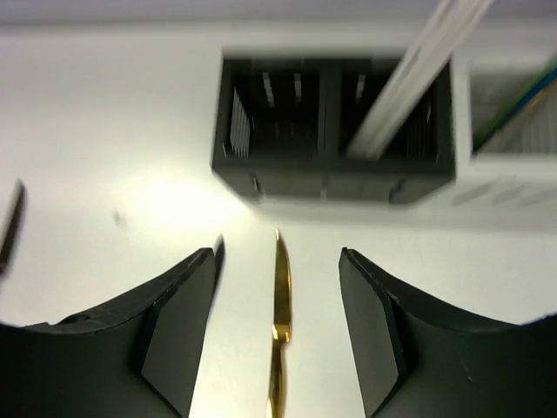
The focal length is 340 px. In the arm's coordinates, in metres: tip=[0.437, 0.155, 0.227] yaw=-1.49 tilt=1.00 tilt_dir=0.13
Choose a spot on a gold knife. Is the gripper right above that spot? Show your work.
Gold knife: at (281, 331)
Going straight down, the gripper lands at: (296, 256)
Offset right in the picture ≈ -0.017 m
Offset up in the picture ≈ -0.078 m
Picture right, in the arm's axes = (cos(yaw), sin(yaw)) = (cos(-1.49), sin(-1.49)) = (0.081, -0.997)
Picture up, in the arm's axes = (-sin(yaw), cos(yaw)) = (0.997, 0.081)
Move = offset right × picture right + offset up × picture up = -0.017 × (0.081, -0.997) + (-0.078) × (0.997, 0.081) = (-0.079, 0.011) m
Target = tip + move = (0.437, 0.155) + (-0.079, 0.011) = (0.358, 0.166) m
Length of the move = √((-0.079)² + 0.011²) = 0.080 m
Lined up (within 0.02 m)? 0.080 ≥ 0.02, so no
